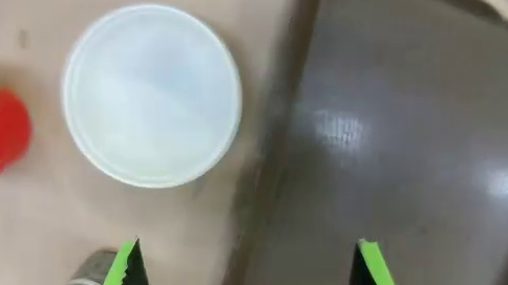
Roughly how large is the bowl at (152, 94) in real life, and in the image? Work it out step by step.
Real size ≈ 12.8 cm
Opposite edges: (151, 4), (151, 188)
Apparent size = 188 - 4 = 184 px
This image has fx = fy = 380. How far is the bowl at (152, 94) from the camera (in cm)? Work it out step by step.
Distance from the camera = focal length · real size / apparent size = 380 · 12.8 / 184 = 26.4 cm
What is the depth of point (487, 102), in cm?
26.4
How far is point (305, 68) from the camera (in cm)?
26.4
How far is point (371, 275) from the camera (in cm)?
11.2
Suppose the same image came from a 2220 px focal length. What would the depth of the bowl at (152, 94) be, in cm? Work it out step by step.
Distance from the camera = focal length · real size / apparent size = 2220 · 12.8 / 184 = 154.4 cm
